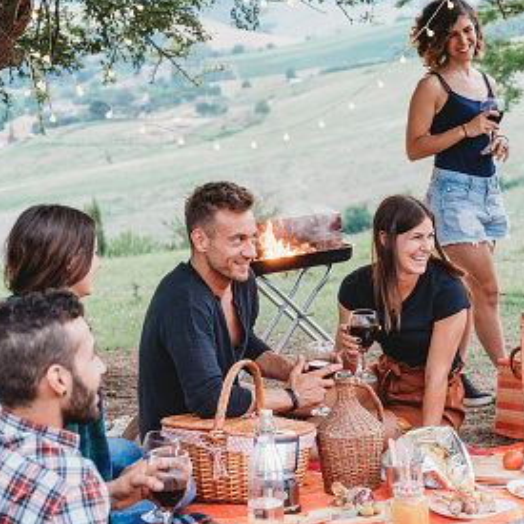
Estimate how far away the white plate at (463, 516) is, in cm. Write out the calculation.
Edges: (428, 506), (517, 506)
Real size ≈ 25.8 cm
Apparent size = 517 - 428 = 89 px
Focal length ≈ 940 px
Distance = focal length · real size / apparent size = 940 · 25.8 / 89 = 272.5 cm
